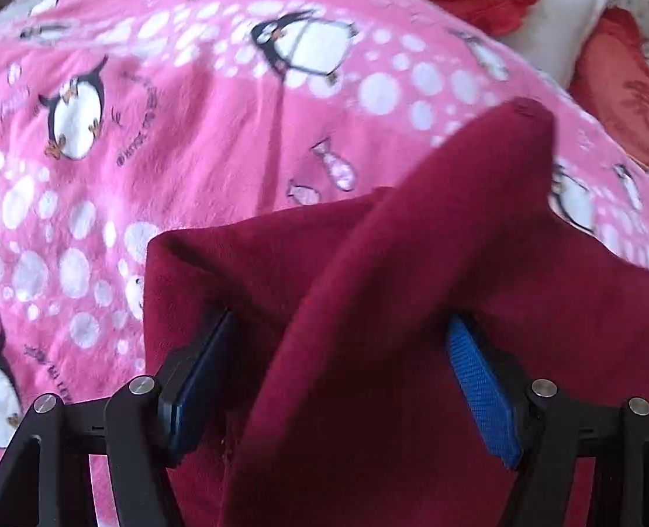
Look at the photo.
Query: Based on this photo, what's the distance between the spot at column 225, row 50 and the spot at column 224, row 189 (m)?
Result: 0.075 m
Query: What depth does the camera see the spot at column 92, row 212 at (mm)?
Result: 127 mm
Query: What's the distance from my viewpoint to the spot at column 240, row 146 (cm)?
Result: 13.9 cm
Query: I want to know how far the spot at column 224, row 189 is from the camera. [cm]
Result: 13.5 cm
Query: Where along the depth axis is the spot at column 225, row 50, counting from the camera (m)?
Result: 0.147 m
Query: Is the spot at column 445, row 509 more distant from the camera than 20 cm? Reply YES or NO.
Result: NO
